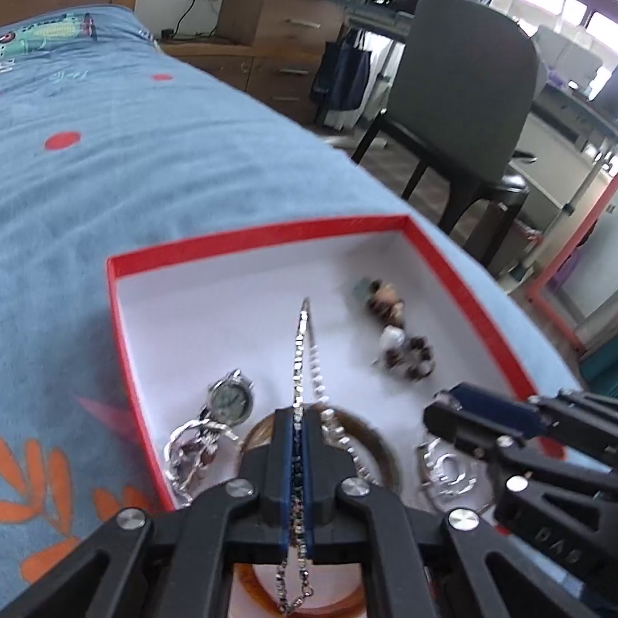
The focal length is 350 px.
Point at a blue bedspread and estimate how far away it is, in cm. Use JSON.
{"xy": [17, 228], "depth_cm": 19.0}
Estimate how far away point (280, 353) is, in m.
0.19
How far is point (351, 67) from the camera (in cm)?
120.9
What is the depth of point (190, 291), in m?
0.20
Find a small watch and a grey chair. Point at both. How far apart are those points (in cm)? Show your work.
Small watch: pixel (233, 396), depth ≈ 16.1 cm
Grey chair: pixel (466, 86), depth ≈ 62.0 cm
Gap across the image ≈ 75.1 cm
Depth gap = 62.0 - 16.1 = 45.9 cm
Straight-line distance = sqrt(gap across the image^2 + depth gap^2) = sqrt(75.1^2 + 45.9^2) = 88.0 cm
